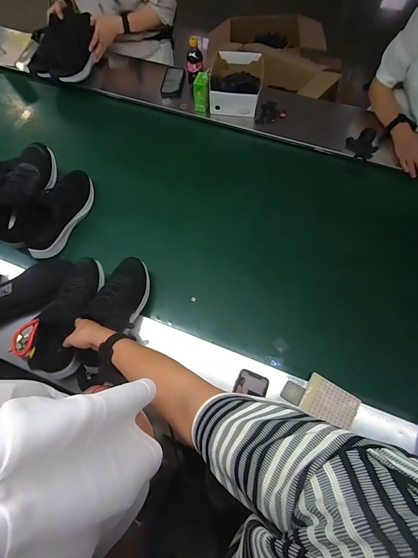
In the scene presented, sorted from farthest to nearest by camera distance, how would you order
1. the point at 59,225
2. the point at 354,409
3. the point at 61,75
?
the point at 61,75, the point at 59,225, the point at 354,409

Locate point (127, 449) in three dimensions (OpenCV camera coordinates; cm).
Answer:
(-7.5, 15.8, 25.3)

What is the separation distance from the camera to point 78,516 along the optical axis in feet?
0.58

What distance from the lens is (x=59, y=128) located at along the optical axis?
3.661 ft

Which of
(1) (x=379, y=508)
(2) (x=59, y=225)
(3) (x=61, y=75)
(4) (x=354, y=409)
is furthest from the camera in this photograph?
(3) (x=61, y=75)

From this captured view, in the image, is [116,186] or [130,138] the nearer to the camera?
[116,186]

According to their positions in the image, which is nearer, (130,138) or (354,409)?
(354,409)

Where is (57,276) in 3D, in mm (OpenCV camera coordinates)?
(-455, -9, 818)

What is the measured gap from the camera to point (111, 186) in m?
0.90

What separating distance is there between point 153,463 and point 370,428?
591mm

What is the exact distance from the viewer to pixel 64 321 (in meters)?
0.64

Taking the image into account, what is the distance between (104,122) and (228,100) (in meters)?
0.53

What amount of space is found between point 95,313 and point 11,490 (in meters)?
0.52

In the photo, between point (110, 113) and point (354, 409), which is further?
point (110, 113)

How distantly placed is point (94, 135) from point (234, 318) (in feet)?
3.14

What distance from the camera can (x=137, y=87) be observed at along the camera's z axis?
1.31 metres

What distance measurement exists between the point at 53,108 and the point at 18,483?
54.49 inches

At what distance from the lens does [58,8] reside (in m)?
1.12

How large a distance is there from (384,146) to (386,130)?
0.05m

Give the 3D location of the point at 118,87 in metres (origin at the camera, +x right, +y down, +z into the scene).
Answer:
(-0.434, -0.915, 1.305)

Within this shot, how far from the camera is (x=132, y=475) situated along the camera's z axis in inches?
9.71

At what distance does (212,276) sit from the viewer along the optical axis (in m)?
0.79

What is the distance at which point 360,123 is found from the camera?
3.677ft
